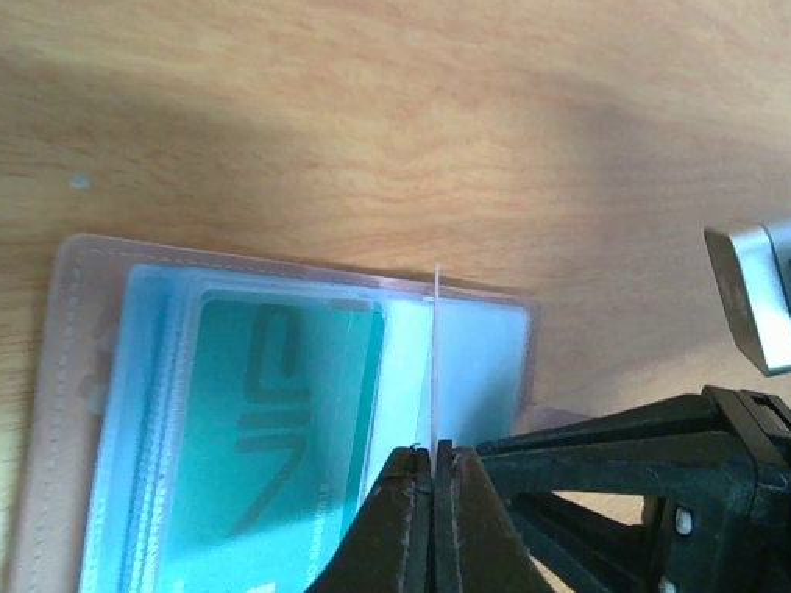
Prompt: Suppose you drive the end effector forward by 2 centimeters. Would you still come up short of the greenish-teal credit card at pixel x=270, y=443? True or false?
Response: True.

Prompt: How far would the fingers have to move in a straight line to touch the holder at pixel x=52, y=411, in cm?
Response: Roughly 8.6 centimeters.

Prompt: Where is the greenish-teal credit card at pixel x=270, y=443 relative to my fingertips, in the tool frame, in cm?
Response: 4.0 centimeters to the left; 3.3 centimeters down; 4.4 centimeters forward.

